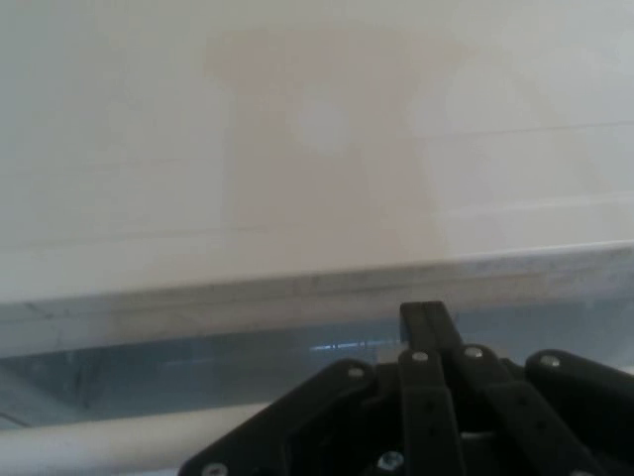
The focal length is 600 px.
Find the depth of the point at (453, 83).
Approx. 25.9 centimeters
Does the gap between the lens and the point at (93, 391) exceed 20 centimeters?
Yes
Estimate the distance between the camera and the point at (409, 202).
Approx. 23.1 centimeters
